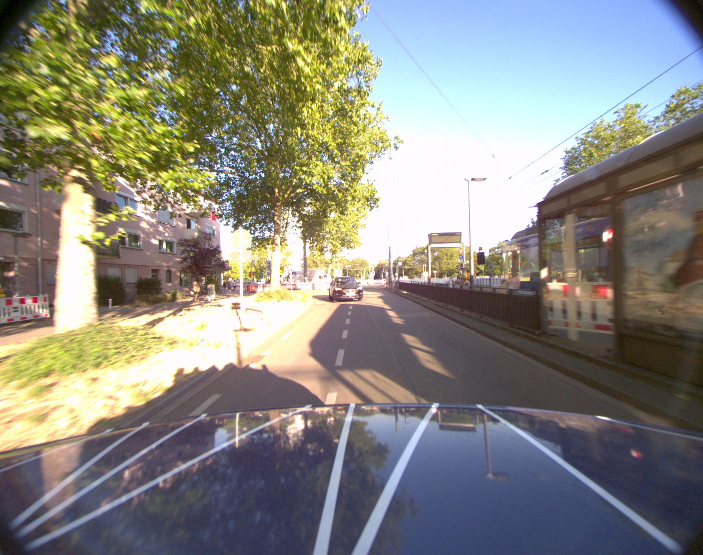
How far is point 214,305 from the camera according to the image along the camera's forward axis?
49.5ft

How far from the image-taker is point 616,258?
10.8 feet

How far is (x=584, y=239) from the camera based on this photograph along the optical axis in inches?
263

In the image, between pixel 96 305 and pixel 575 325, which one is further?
pixel 96 305

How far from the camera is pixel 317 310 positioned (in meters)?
12.7

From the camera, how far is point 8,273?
513 inches

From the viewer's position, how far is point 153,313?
13036mm

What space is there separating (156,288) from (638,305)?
25.3 meters

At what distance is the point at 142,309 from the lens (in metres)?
14.6

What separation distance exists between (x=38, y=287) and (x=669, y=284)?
2409cm

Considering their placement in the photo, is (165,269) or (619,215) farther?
(165,269)

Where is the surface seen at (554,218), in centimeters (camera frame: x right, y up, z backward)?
(357, 109, -437)

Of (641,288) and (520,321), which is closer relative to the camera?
(641,288)

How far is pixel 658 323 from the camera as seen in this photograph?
2857 millimetres

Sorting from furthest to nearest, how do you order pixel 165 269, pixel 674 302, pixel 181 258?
pixel 181 258 > pixel 165 269 > pixel 674 302

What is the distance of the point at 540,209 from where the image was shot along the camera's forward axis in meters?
4.61

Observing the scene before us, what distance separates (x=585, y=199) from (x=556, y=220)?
0.64 meters

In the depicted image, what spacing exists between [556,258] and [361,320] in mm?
6667

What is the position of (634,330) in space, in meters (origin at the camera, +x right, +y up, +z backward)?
(3.59, -0.64, -3.15)

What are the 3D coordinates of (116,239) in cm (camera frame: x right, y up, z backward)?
(-431, 74, -450)

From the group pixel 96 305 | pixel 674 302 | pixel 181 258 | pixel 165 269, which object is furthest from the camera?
pixel 181 258

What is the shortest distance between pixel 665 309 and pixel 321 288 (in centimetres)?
3271

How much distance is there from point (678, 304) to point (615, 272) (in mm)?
851
